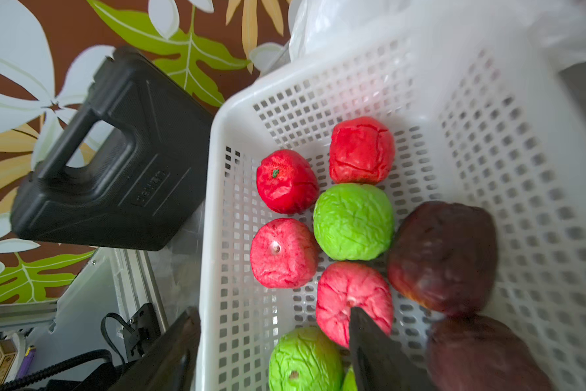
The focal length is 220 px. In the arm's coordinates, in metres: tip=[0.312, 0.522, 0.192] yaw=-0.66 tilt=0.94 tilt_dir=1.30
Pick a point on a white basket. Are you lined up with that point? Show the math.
White basket: at (470, 97)
Spot straight below the gripper: (333, 304)
Error right in the image ~ 0.125 m
Error up in the image ~ 0.146 m
Image right, in the arm's axes = (cos(yaw), sin(yaw)) = (cos(-0.66), sin(-0.66)) = (0.790, -0.613)
Image up, in the arm's axes = (-sin(yaw), cos(yaw)) = (0.613, 0.790)
Move = error right * image right + error up * image up = 0.125 * (0.790, -0.613) + 0.146 * (0.613, 0.790) = (0.188, 0.039) m
Target = tip + move = (0.312, 0.522) + (0.188, 0.039) = (0.500, 0.561) m
Length of the move = sqrt(0.188**2 + 0.039**2) = 0.192 m
Lined up (within 0.02 m)? 0.192 >= 0.02, so no
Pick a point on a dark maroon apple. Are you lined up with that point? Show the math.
Dark maroon apple: at (443, 255)
Spot straight below the gripper: (333, 304)
Error right in the image ~ 0.082 m
Error up in the image ~ 0.033 m
Image right, in the arm's axes = (cos(yaw), sin(yaw)) = (cos(-0.66), sin(-0.66)) = (0.790, -0.613)
Image up, in the arm's axes = (-sin(yaw), cos(yaw)) = (0.613, 0.790)
Move = error right * image right + error up * image up = 0.082 * (0.790, -0.613) + 0.033 * (0.613, 0.790) = (0.085, -0.024) m
Target = tip + move = (0.312, 0.522) + (0.085, -0.024) = (0.397, 0.498) m
Length of the move = sqrt(0.085**2 + (-0.024)**2) = 0.088 m
Lined up (within 0.02 m)? 0.088 >= 0.02, so no
